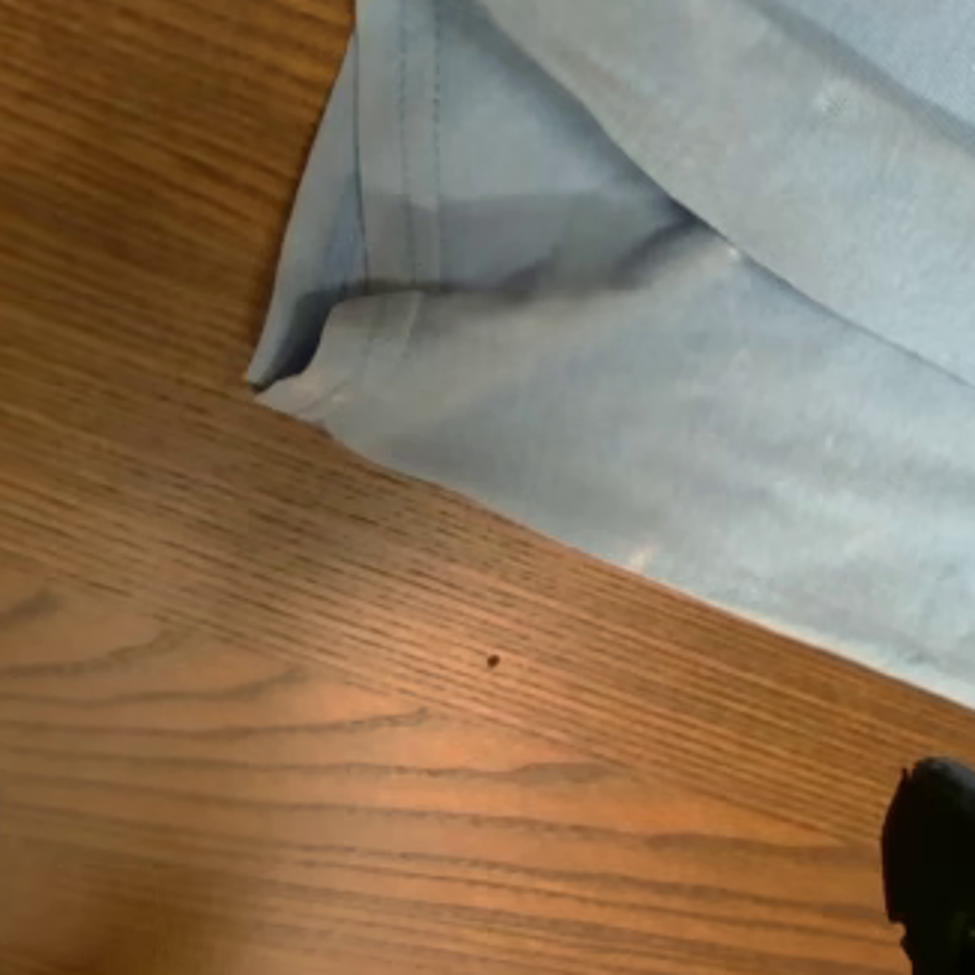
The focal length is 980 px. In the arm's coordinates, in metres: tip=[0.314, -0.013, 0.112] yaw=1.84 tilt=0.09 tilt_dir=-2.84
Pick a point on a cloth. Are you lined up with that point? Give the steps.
Cloth: pixel (841, 249)
Spot straight below the gripper: (441, 404)
Offset right in the image ≈ 0.078 m
Offset up in the image ≈ 0.035 m
Image right, in the arm's axes = (cos(yaw), sin(yaw)) = (cos(1.84), sin(1.84)) = (-0.266, 0.964)
Image up, in the arm's axes = (-sin(yaw), cos(yaw)) = (-0.964, -0.266)
Move = offset right × image right + offset up × image up = 0.078 × (-0.266, 0.964) + 0.035 × (-0.964, -0.266) = (-0.054, 0.066) m
Target = tip + move = (0.314, -0.013) + (-0.054, 0.066) = (0.260, 0.053) m
Length of the move = √((-0.054)² + 0.066²) = 0.085 m
Lined up (within 0.02 m)? 0.085 ≥ 0.02, so no
